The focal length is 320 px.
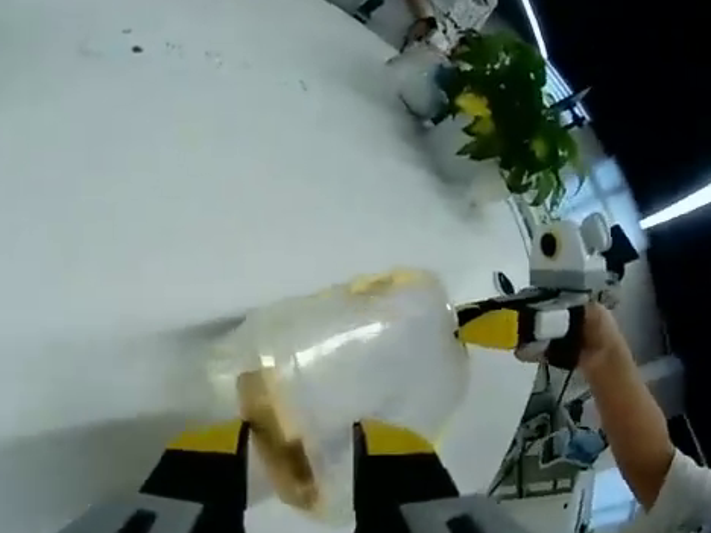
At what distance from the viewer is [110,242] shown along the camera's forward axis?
138 mm

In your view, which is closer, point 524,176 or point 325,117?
point 325,117

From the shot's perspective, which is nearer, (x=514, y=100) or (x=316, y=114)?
(x=316, y=114)

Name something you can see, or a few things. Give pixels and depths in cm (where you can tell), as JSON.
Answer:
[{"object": "white table", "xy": [49, 170], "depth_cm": 11.5}, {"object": "clear container", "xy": [345, 360]}]

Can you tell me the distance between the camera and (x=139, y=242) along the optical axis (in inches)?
5.97

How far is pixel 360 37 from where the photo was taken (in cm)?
74.0

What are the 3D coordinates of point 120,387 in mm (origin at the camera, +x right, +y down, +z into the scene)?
(-112, 61, 117)

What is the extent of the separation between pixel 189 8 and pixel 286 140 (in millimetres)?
243

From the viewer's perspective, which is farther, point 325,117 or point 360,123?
point 360,123

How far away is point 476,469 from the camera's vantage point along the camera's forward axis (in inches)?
13.65

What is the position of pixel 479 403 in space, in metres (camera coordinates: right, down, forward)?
(0.183, 0.189, 0.403)

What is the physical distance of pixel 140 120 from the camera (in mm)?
174

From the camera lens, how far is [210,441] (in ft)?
0.27

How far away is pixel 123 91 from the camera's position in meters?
0.17

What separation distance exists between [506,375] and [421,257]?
32.1 centimetres

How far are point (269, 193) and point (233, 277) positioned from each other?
0.276 feet

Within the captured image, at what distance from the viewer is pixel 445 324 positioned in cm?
23.1

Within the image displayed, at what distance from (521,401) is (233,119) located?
0.70m
